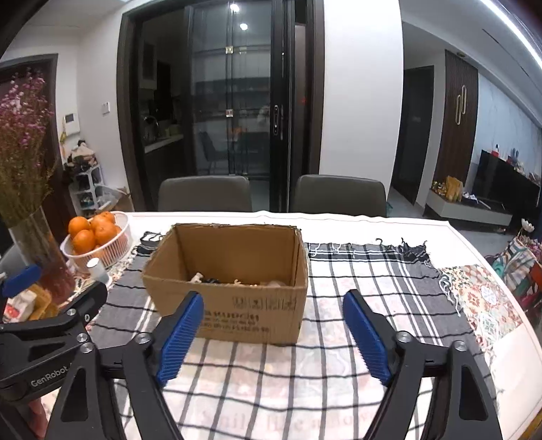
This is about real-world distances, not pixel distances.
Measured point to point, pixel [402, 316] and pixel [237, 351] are 0.33 m apart.
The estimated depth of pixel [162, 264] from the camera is 0.32 m.
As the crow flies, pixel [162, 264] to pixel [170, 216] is 0.45 m.
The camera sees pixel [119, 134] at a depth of 1.36 m.
